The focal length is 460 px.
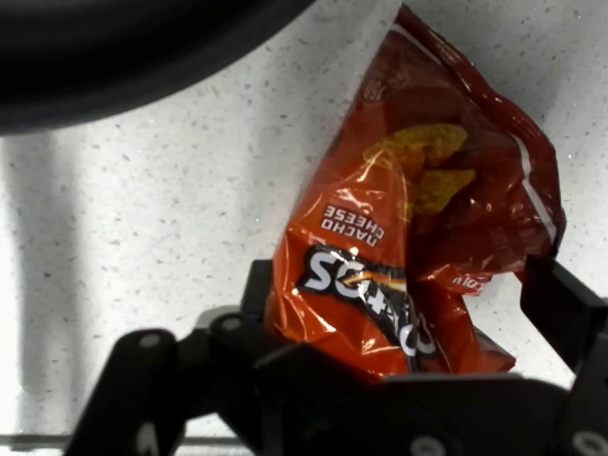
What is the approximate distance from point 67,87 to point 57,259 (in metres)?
0.097

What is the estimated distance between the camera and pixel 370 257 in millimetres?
183

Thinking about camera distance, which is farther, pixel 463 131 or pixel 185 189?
pixel 185 189

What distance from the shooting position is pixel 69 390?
220 millimetres

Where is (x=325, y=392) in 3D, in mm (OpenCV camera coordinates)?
(4, 30, 84)

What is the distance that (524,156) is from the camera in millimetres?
167

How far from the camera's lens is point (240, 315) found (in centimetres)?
11.6

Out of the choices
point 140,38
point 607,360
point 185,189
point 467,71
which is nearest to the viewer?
point 607,360

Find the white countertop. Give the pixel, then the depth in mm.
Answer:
[168, 221], 199 mm

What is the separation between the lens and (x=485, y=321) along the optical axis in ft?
0.856

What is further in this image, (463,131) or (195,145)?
(195,145)

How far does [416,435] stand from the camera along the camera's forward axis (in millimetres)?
70

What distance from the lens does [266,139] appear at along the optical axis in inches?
7.63

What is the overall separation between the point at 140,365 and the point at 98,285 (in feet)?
0.393

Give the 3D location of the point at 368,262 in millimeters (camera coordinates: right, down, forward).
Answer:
(26, 14, 185)

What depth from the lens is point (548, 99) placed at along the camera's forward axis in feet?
0.701

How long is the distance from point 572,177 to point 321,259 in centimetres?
14.2

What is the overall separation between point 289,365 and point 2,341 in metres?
0.171
